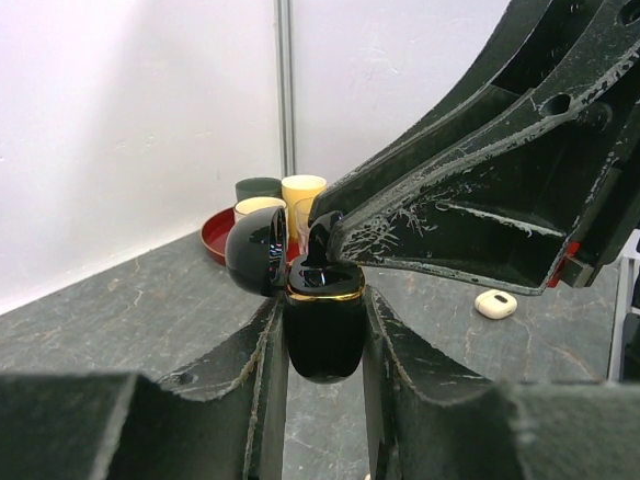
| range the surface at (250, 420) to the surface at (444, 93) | 32 inches |
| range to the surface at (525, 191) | 6 inches |
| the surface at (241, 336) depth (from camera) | 4 inches |
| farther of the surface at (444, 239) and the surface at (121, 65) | the surface at (121, 65) |
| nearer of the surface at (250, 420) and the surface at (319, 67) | the surface at (250, 420) |
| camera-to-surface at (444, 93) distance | 31 inches |
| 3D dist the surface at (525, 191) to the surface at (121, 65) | 28 inches |
